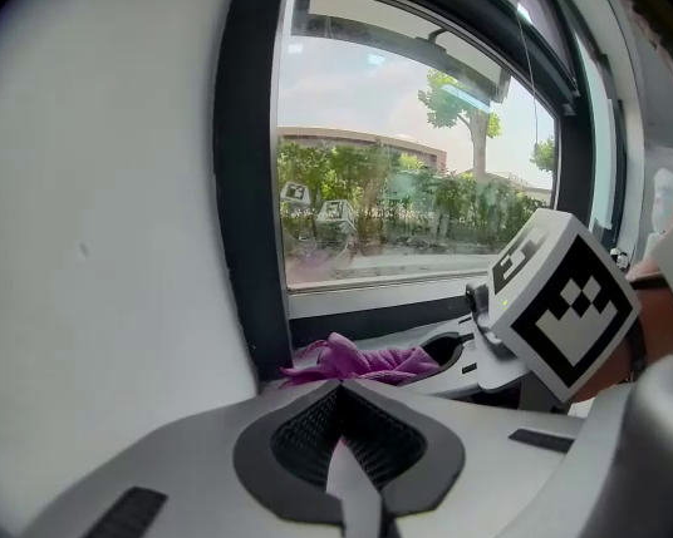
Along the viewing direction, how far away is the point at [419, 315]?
0.288 m

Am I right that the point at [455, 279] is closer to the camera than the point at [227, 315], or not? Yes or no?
no

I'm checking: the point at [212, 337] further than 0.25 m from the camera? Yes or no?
no

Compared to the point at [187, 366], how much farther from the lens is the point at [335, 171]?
0.214 m

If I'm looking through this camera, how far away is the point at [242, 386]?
0.136 m

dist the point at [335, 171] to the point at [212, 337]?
0.278 m

